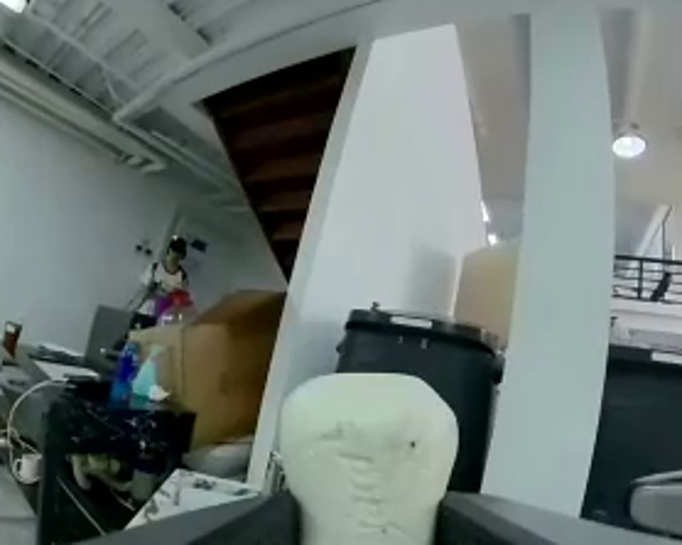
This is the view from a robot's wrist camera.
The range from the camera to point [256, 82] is 240 centimeters.
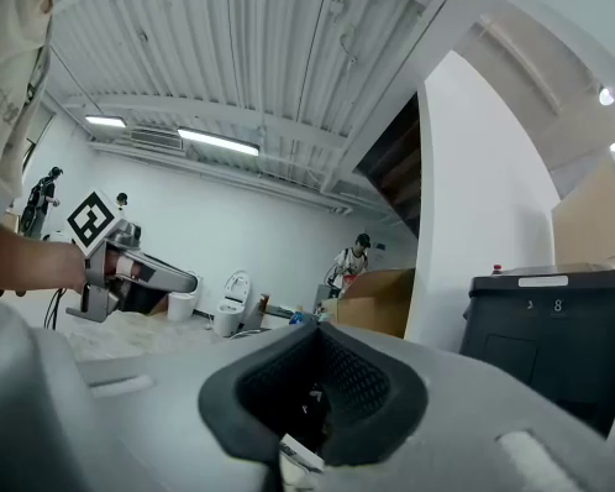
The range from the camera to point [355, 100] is 146 centimeters.
